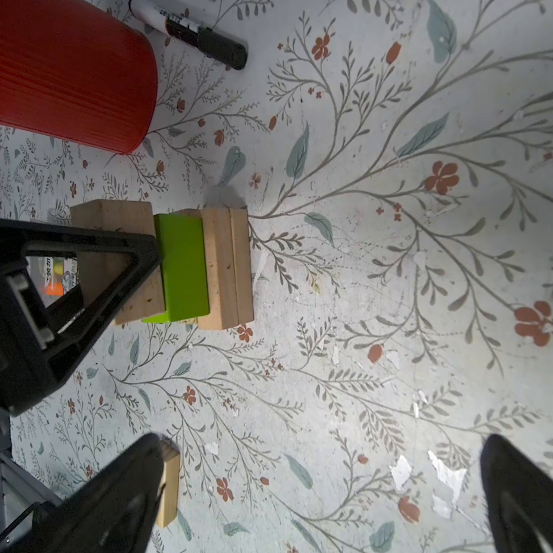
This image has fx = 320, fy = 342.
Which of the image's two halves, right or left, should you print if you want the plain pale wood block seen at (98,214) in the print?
left
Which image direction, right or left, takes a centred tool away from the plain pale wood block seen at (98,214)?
right
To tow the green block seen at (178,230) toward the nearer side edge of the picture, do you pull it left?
yes
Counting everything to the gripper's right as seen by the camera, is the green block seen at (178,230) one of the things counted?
no
